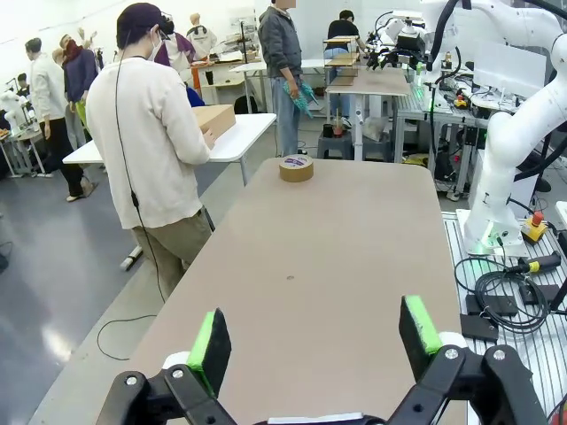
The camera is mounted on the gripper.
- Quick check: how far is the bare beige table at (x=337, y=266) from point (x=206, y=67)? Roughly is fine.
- Around 13 feet, point to point.
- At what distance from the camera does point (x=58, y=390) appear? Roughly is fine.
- Roughly 4 feet from the viewpoint.
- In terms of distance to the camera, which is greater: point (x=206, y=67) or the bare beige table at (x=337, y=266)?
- Point (x=206, y=67) is farther.
